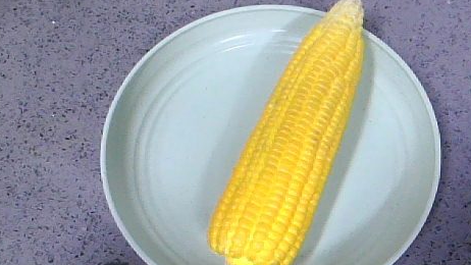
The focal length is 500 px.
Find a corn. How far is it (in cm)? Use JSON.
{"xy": [262, 219], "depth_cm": 25.2}
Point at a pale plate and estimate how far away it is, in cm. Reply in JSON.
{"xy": [185, 112], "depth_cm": 32.2}
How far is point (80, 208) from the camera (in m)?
0.306
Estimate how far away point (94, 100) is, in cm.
33.6
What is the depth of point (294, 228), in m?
0.258
